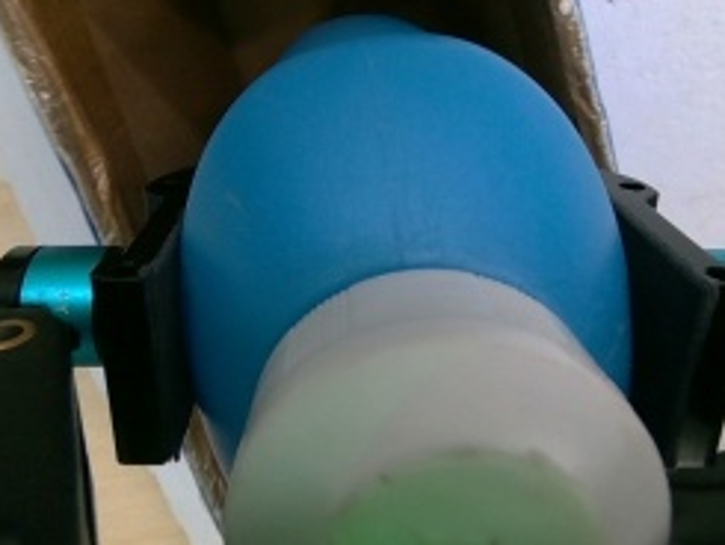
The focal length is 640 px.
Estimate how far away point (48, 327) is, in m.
0.072
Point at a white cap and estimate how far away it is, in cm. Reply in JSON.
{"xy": [448, 436], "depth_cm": 5.2}
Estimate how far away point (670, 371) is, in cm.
8.1
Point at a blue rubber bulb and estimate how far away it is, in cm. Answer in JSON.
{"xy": [395, 161], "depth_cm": 8.0}
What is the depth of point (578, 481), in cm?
5.1
